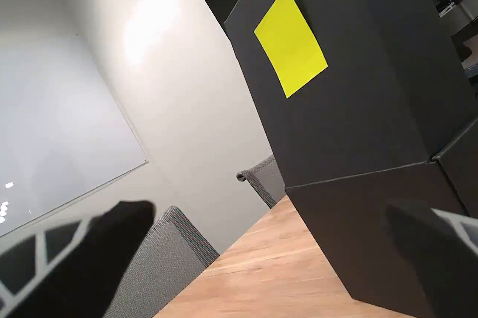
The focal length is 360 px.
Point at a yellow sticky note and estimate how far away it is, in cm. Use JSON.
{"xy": [285, 35], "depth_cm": 32.8}
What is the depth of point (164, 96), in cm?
237.9
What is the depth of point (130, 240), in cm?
9.7
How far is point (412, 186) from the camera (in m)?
0.25
